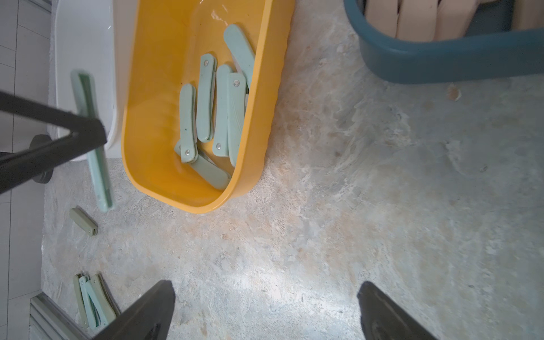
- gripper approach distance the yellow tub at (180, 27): 23 cm
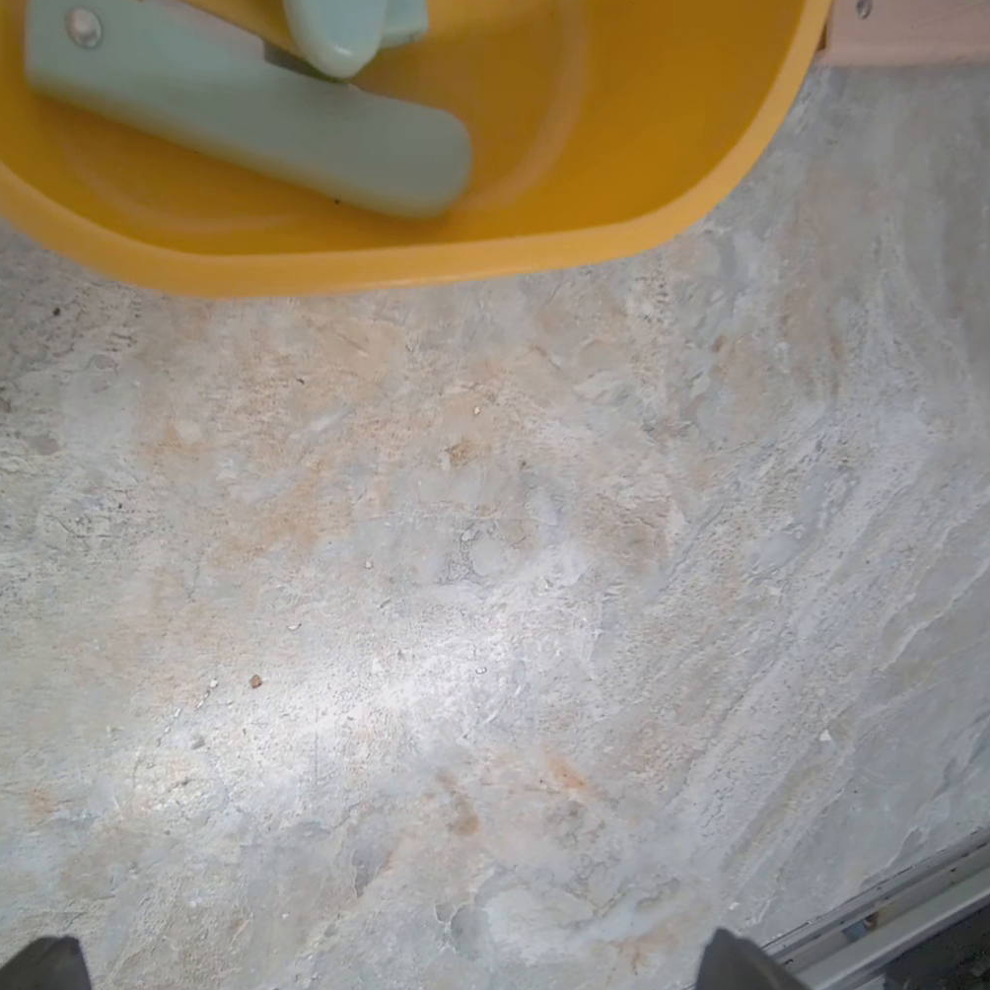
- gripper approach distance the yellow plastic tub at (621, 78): 13 cm
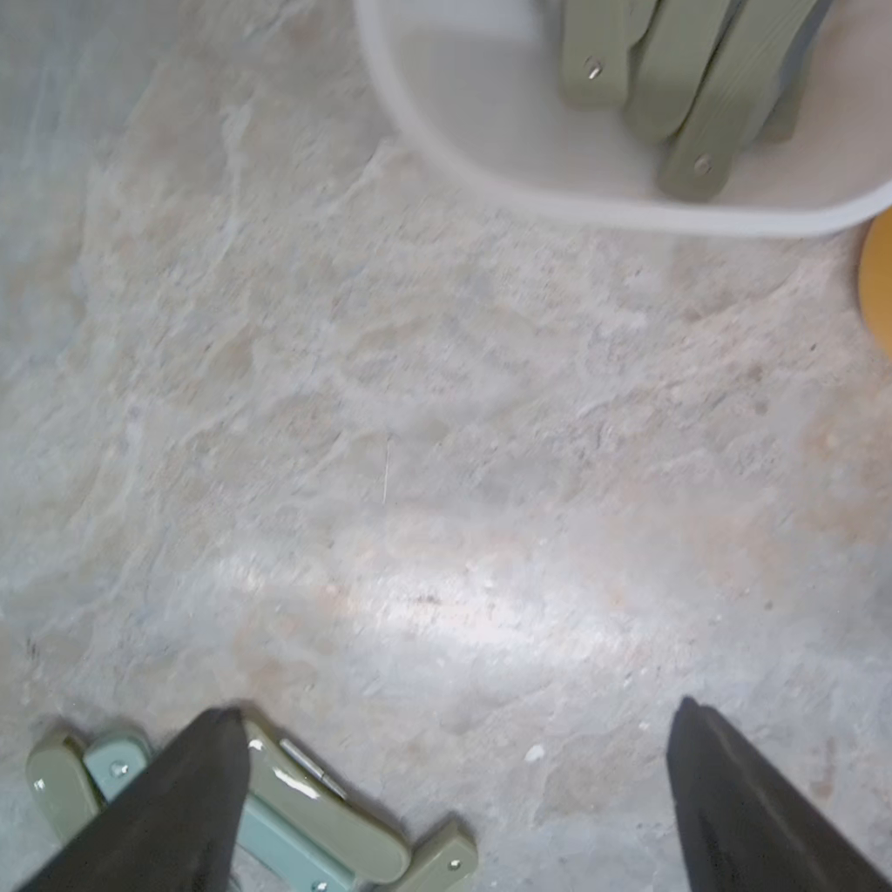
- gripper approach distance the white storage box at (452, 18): 16 cm
